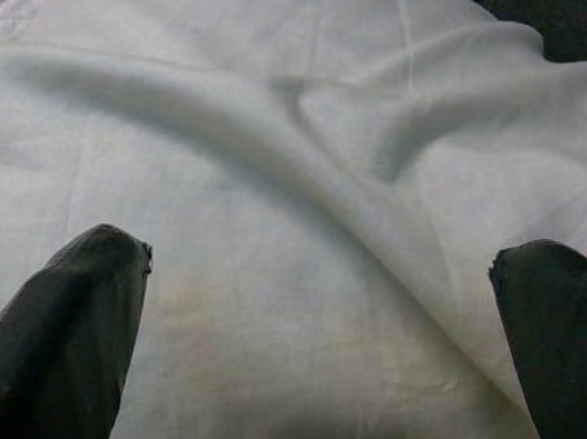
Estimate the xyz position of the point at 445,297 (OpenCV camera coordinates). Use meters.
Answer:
(0.035, 0.018, 0.123)

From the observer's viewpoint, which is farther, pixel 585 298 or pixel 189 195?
pixel 189 195

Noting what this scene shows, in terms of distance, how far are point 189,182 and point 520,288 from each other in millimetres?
87

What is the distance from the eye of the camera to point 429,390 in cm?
12.8

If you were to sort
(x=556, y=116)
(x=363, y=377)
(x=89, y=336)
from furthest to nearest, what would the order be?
(x=556, y=116) > (x=363, y=377) > (x=89, y=336)

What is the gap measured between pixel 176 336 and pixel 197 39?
10.3cm

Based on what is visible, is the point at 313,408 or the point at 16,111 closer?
the point at 313,408

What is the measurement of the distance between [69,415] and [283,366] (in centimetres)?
7.1

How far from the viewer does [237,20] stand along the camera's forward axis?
0.637 ft

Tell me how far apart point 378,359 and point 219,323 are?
40 millimetres

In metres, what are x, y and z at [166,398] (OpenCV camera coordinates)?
(-0.032, 0.045, 0.131)

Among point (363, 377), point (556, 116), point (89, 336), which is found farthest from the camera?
point (556, 116)

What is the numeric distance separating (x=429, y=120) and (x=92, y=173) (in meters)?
0.10

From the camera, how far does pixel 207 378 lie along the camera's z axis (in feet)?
0.43

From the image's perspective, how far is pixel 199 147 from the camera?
148 mm

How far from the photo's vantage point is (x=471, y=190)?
13.3 centimetres

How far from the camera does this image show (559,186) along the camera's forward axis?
0.13 metres

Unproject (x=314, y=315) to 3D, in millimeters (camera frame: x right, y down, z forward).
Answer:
(5, 24, 132)

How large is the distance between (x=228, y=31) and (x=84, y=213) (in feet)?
0.28

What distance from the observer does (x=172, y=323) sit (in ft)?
0.44

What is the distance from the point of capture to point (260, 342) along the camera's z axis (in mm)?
132

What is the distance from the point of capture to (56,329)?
0.06m

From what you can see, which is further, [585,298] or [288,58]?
[288,58]
